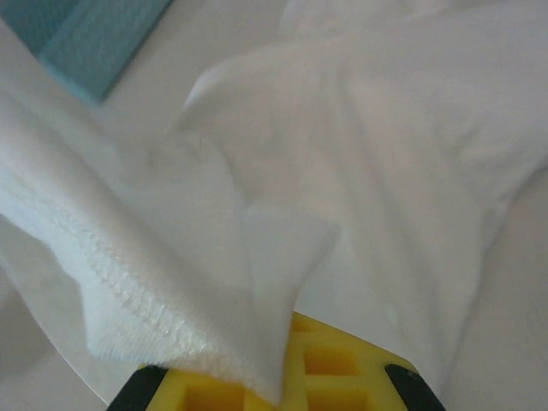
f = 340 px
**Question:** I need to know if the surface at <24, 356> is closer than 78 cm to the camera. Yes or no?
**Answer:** Yes

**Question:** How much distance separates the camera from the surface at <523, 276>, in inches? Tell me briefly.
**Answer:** The surface at <523, 276> lies at roughly 8.1 in from the camera.

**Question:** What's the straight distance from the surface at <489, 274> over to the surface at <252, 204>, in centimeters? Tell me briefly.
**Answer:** Measured in 3D, the distance from the surface at <489, 274> to the surface at <252, 204> is 17.3 cm.

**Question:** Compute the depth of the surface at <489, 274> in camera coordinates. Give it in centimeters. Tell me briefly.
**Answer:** Along the camera's viewing axis, the surface at <489, 274> is 21.1 cm out.

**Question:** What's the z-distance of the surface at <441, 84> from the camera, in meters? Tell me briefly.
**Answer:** The camera is separated from the surface at <441, 84> by 0.249 m.

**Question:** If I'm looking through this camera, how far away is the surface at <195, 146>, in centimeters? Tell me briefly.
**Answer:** The surface at <195, 146> has a depth from the camera of 31.9 cm.

